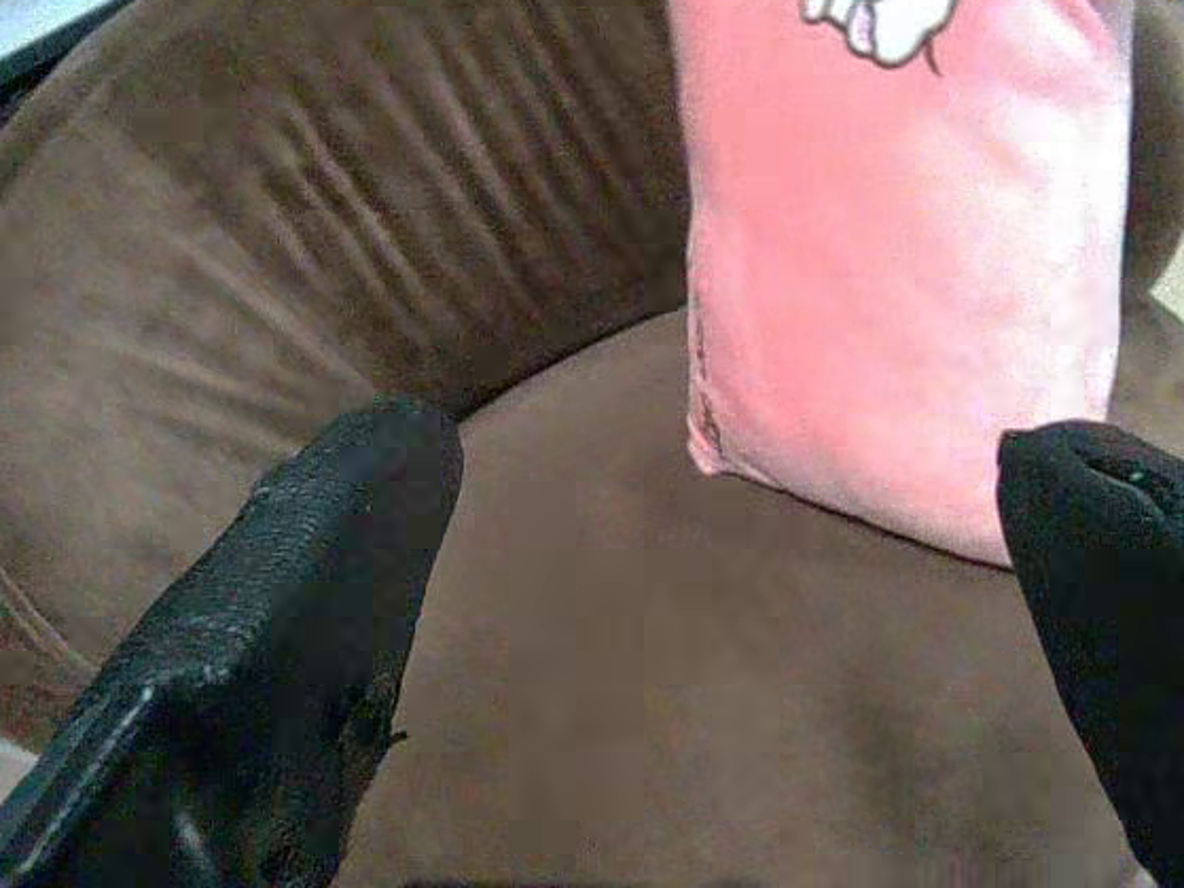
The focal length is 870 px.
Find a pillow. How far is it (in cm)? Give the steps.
Position in the image: (901, 208)
Edges: (691, 218), (1123, 218)
Size in pixels = 1123 − 691 = 432 px
Actual size ≈ 20.8 cm
Depth = focal length × actual size ÷ size in pixels = 870 × 20.8 ÷ 432 = 41.9 cm
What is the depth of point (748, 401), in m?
0.483
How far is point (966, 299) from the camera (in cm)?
39.4
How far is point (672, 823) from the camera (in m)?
0.443
